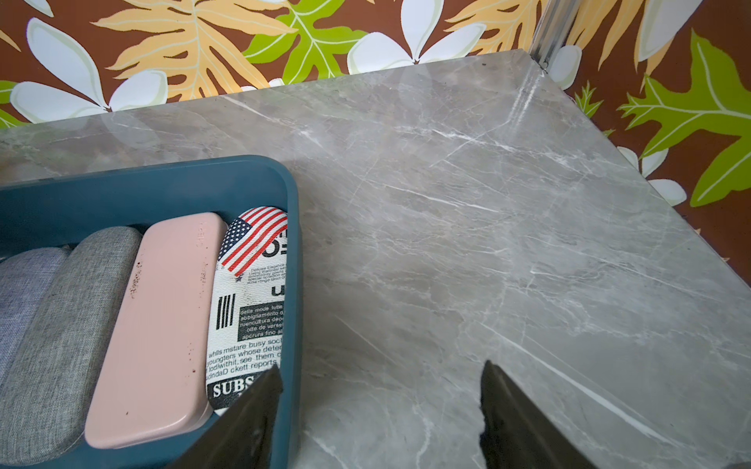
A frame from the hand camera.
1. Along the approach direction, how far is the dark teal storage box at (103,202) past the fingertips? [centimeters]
16.0 cm along the approach axis.
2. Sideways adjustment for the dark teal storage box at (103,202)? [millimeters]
247 mm left or so.
